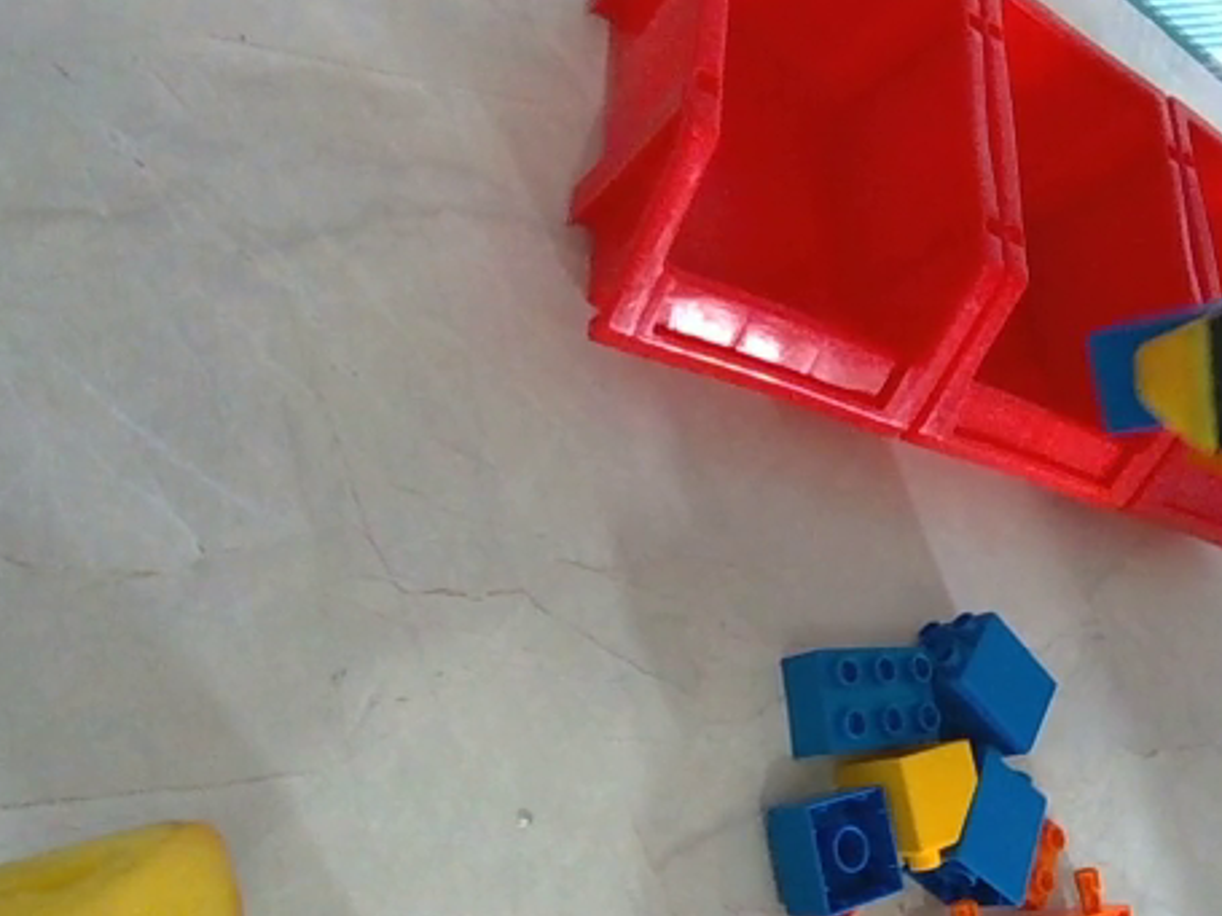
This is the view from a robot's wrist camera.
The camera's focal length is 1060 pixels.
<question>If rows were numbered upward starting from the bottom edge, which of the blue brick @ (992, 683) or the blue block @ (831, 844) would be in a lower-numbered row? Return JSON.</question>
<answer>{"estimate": "the blue block"}</answer>
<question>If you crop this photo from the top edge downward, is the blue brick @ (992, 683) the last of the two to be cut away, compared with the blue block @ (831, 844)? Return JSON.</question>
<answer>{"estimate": "no"}</answer>
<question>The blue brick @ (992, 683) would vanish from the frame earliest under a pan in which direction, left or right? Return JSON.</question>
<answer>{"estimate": "left"}</answer>
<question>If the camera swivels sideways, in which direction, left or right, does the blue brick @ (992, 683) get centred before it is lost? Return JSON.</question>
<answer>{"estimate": "right"}</answer>
